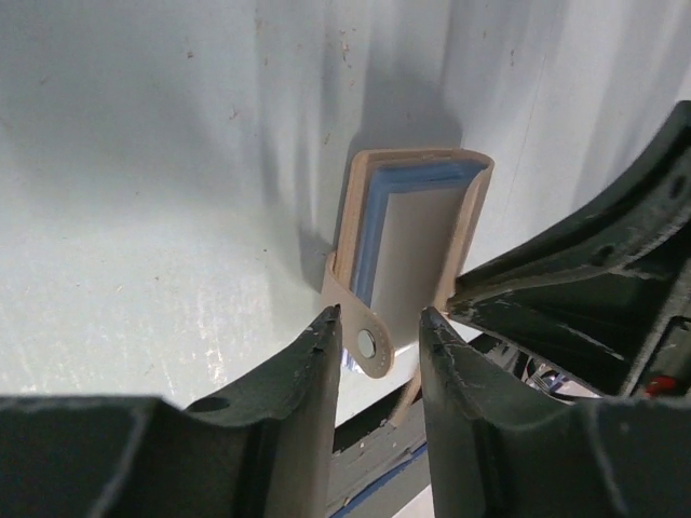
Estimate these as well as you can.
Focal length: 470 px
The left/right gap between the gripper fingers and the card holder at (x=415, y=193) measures 1.4 cm right.
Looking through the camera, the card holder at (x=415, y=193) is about 19.2 cm away.
